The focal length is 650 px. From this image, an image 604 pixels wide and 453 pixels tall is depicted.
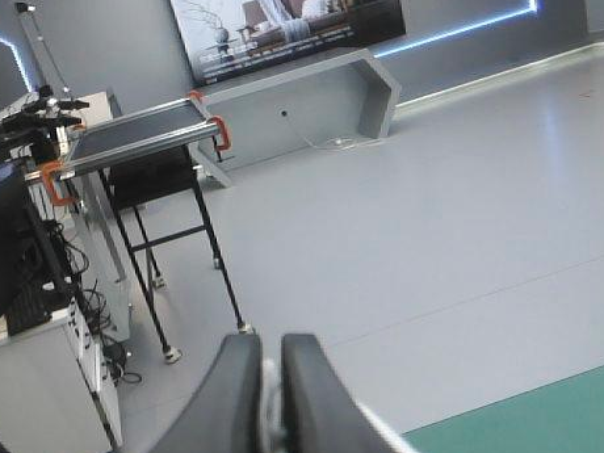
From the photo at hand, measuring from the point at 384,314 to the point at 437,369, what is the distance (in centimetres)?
41.3

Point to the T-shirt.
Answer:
(269, 406)

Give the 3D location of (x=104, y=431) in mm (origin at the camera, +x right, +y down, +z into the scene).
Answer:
(-695, 721, 2285)

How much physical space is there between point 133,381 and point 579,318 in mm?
1693

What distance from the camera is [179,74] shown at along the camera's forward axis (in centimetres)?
417.5

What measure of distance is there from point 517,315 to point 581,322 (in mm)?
200

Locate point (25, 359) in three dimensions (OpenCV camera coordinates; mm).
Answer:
(-909, 437, 2119)

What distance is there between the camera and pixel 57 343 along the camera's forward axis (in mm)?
2115

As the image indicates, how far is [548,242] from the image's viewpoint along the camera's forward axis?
2.738m

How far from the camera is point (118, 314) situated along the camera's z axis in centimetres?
281.7

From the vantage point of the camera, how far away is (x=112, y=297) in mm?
2789

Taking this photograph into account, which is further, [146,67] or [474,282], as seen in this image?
[146,67]

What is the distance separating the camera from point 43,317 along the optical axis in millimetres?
2144

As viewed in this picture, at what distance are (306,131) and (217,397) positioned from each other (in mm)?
4471

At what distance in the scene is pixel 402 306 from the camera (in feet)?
8.395

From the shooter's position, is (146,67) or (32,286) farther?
(146,67)

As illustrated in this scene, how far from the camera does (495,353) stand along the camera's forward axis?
2.165 meters

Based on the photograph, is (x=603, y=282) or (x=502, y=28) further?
(x=502, y=28)
